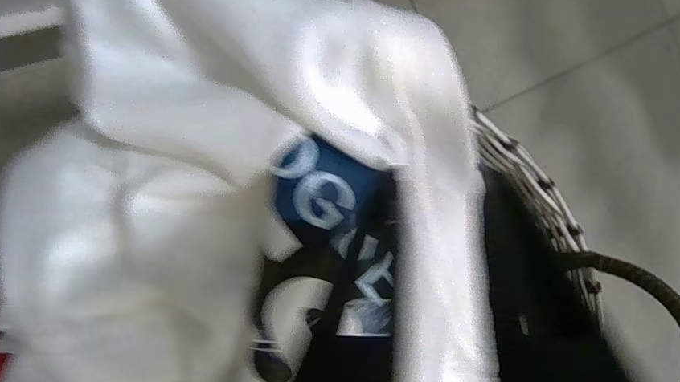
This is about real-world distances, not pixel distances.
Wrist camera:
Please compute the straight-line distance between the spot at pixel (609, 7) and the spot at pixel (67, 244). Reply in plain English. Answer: 1.085 m or so.
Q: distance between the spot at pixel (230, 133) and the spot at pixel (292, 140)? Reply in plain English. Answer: About 0.020 m.
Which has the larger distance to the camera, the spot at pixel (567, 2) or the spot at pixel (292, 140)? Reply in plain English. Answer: The spot at pixel (567, 2) is farther.
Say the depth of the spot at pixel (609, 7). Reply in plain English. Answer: 0.982 m or so.
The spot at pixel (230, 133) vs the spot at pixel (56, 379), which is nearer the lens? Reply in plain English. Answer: It looks like the spot at pixel (230, 133) is nearer.
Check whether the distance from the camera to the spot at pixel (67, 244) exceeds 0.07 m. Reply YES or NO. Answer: YES
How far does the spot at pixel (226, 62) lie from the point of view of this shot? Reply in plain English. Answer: Looks like 0.159 m.
